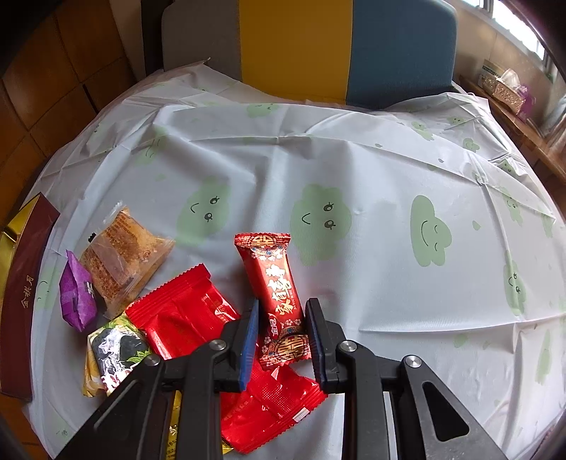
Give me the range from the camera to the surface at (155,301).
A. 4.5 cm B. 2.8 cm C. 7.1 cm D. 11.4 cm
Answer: D
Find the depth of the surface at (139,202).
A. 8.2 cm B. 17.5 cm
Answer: B
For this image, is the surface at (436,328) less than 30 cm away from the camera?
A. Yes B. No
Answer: A
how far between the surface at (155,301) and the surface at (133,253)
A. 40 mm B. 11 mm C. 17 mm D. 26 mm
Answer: A
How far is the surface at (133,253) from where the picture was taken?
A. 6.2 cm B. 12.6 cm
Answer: B
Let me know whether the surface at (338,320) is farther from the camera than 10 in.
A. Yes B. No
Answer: B
